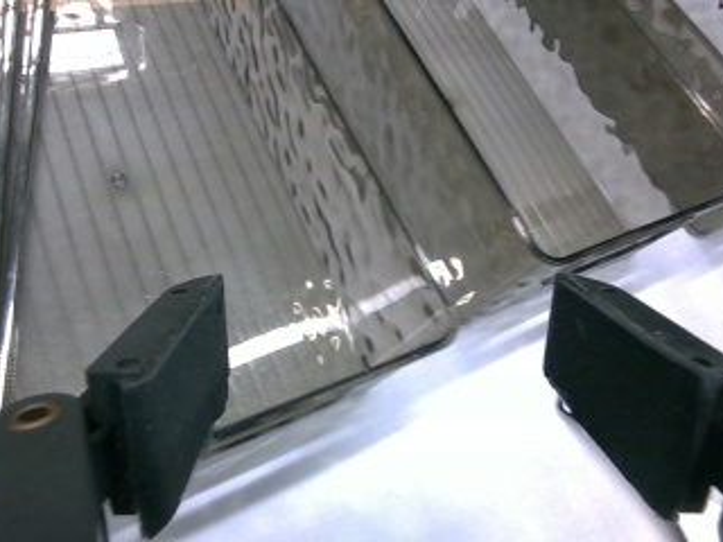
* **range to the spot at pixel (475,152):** 7.4 inches.
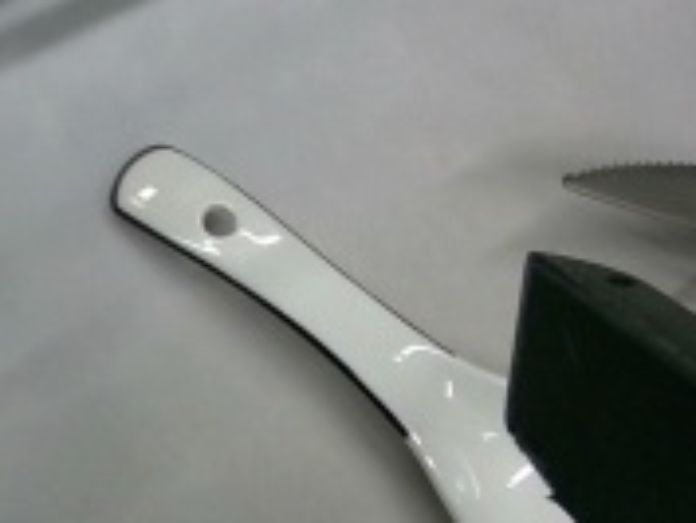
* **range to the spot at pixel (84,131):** 6.1 inches.
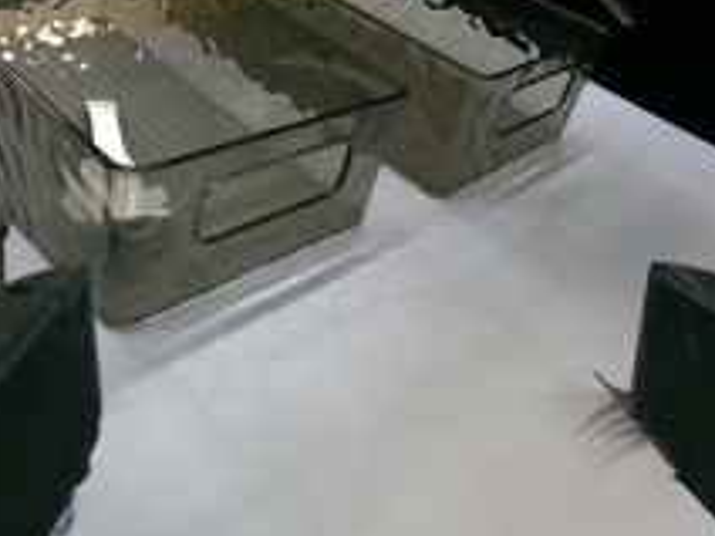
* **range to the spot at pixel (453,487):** 10.6 inches.
